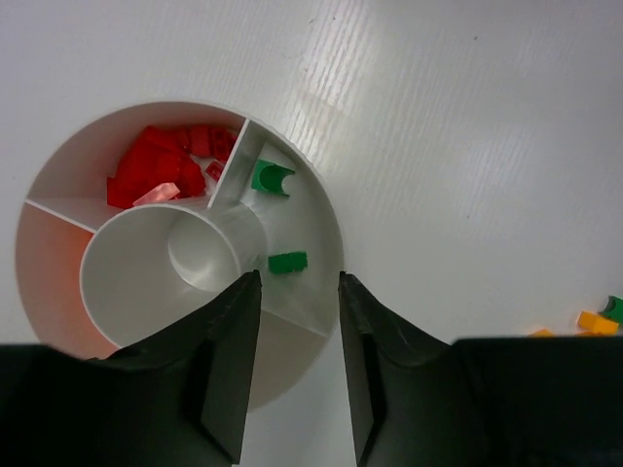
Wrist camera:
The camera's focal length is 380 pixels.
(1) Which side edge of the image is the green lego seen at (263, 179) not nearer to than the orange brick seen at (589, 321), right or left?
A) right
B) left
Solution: A) right
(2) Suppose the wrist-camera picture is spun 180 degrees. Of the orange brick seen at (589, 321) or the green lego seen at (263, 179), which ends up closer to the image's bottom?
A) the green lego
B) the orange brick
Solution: A) the green lego
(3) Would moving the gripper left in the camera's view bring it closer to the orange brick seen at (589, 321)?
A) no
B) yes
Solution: A) no
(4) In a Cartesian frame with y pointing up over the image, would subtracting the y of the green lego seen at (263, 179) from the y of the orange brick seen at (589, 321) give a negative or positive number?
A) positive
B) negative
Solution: B) negative
